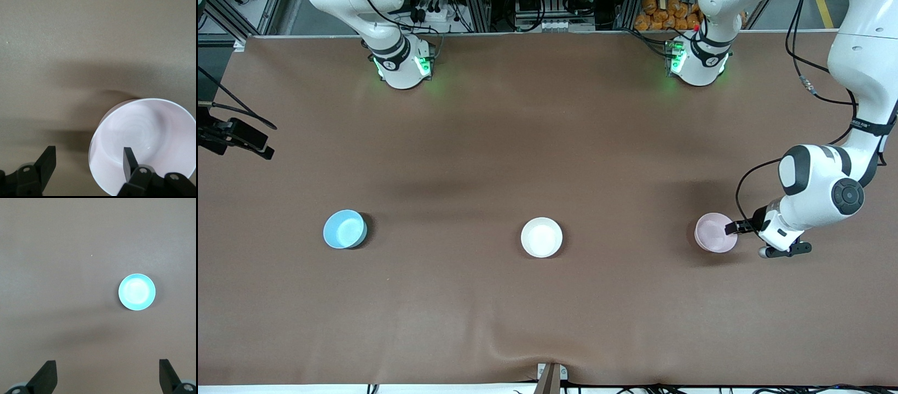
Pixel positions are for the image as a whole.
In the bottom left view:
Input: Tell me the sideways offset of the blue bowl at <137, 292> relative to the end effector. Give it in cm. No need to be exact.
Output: Right: 7 cm
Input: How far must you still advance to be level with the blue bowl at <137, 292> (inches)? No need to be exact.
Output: 17 in
